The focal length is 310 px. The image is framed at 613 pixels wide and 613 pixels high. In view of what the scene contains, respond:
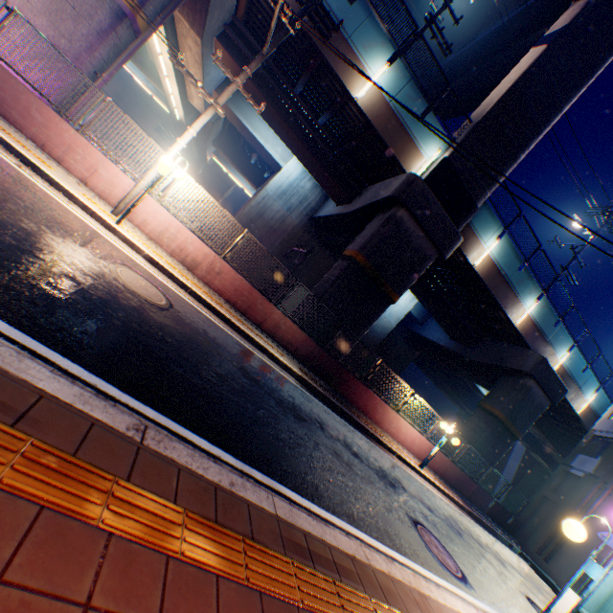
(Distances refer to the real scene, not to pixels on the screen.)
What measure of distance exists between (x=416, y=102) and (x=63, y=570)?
16480 millimetres

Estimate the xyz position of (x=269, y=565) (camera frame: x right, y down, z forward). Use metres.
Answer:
(-0.26, 1.85, 2.19)

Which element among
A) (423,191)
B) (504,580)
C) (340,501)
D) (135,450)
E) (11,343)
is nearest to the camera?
(135,450)

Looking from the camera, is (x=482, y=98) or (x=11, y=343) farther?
(x=482, y=98)

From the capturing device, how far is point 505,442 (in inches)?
755

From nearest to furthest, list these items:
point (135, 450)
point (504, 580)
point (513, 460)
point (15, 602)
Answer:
point (15, 602) → point (135, 450) → point (504, 580) → point (513, 460)

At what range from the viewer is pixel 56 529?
141cm

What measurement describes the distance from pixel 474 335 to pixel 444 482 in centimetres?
1017

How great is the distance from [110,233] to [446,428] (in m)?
14.2

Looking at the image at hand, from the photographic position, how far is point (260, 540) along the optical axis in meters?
2.32

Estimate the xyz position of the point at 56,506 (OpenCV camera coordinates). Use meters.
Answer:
(-1.21, 0.96, 1.48)

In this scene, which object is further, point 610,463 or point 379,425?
point 610,463

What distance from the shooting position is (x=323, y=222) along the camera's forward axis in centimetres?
2083

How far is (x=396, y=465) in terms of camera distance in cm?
1045

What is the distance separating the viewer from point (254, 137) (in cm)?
1992

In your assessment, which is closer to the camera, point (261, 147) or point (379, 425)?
point (379, 425)

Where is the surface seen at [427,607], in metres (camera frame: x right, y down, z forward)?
(1.35, 3.36, 3.42)

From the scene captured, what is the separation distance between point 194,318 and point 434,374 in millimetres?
44077

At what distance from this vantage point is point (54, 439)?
1.76 meters

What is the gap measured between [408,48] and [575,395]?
23.8 meters

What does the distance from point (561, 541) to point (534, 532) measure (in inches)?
65.3

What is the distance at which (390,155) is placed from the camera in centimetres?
1429

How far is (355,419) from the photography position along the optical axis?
35.6 feet
